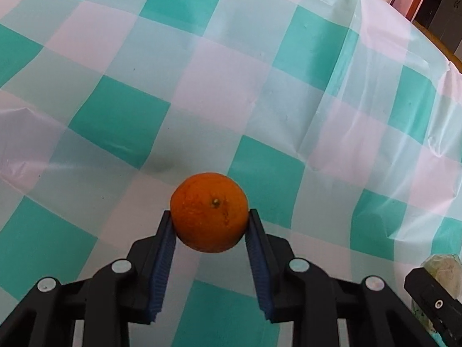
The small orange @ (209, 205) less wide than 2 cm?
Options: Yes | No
No
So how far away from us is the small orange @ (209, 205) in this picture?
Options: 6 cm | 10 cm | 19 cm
10 cm
